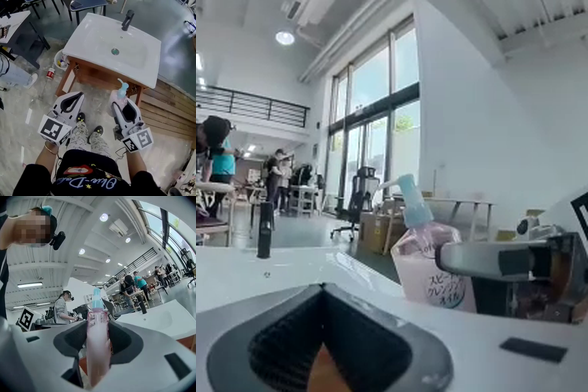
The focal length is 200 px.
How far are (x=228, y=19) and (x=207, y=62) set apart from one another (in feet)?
4.79

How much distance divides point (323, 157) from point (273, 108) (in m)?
2.24

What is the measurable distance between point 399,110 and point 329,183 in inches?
107.34

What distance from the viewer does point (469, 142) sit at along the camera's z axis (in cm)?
253.3

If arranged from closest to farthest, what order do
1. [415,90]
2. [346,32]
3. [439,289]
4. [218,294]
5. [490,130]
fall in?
[439,289], [218,294], [490,130], [415,90], [346,32]

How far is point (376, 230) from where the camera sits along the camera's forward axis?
2501 mm

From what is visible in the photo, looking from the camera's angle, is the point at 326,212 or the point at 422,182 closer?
the point at 422,182

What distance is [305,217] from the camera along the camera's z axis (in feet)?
14.09

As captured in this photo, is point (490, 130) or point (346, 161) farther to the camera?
point (346, 161)

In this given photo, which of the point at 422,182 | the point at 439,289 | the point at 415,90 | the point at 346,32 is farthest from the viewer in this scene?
the point at 346,32

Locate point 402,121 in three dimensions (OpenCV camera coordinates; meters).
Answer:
(0.229, -1.357, 3.719)

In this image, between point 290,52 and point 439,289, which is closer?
point 439,289

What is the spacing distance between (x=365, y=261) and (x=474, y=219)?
118.6 cm

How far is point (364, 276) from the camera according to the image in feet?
1.87

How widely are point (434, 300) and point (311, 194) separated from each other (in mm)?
5018

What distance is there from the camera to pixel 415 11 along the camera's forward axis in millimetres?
3004

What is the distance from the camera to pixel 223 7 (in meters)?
2.82

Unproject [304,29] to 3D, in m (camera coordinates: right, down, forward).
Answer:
(-1.944, -4.452, 4.019)

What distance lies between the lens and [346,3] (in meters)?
3.58

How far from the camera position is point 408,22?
3534 millimetres

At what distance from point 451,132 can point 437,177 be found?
622mm

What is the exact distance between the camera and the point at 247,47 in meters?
4.03

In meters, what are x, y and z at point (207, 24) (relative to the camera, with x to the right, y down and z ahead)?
(-4.679, -5.023, 2.966)
